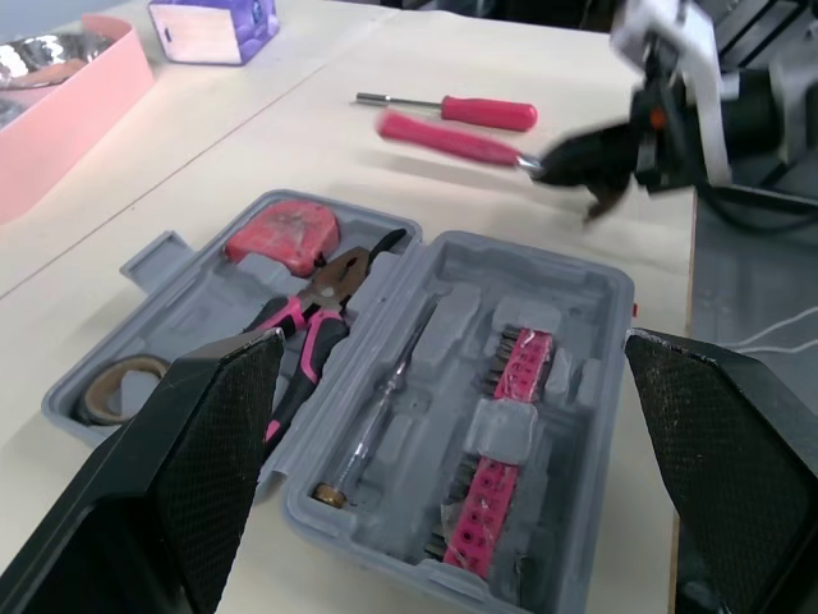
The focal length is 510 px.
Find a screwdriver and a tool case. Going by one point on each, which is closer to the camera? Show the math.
Screwdriver: at (481, 111), depth: about 45.6 cm
Tool case: at (483, 287), depth: about 29.5 cm
Depths: 29.5 < 45.6
Closer: tool case
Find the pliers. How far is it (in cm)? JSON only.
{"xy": [313, 310], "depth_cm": 27.9}
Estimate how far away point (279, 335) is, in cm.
9.8
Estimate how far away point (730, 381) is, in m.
0.070
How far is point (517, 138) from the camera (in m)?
0.445
